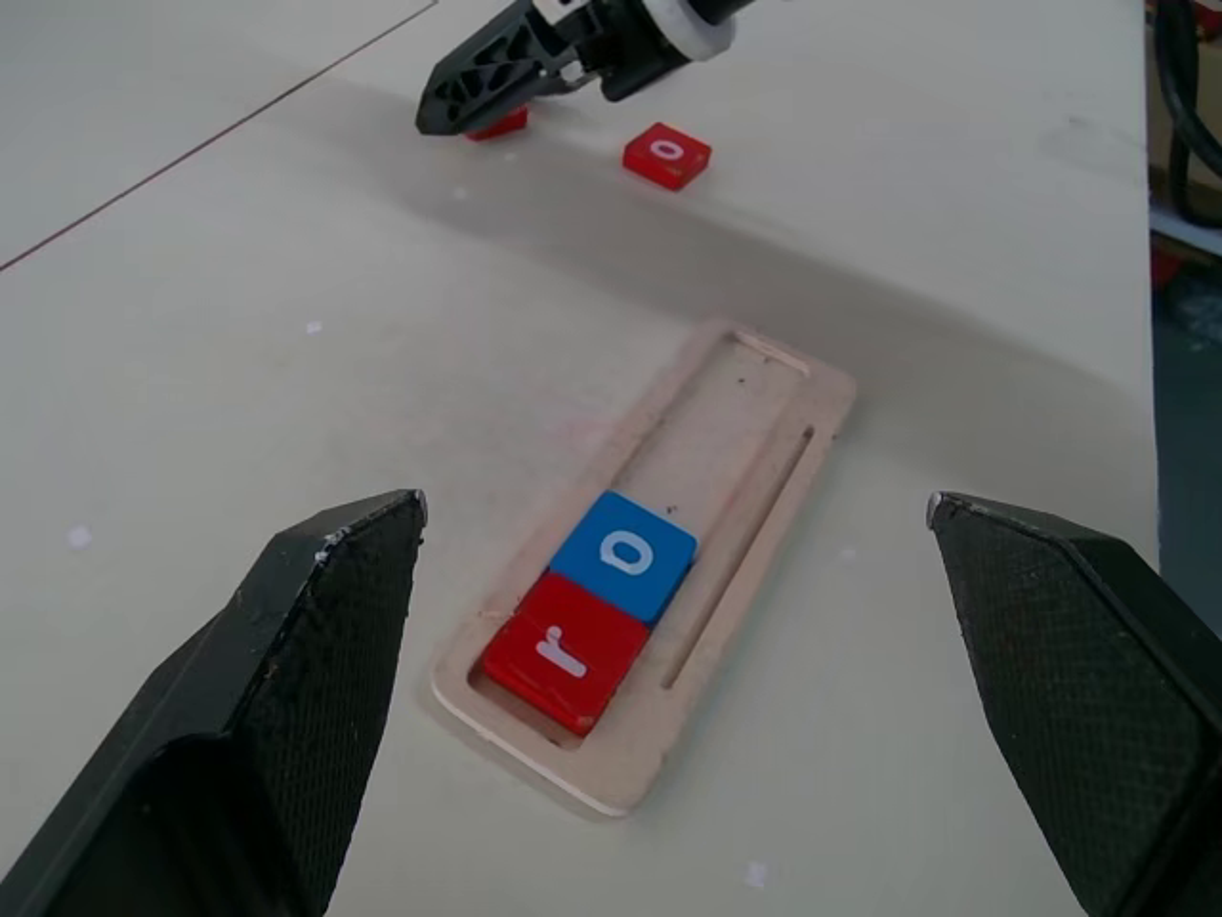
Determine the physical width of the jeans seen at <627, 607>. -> I can't find the jeans in this picture.
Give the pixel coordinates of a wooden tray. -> <749, 461>
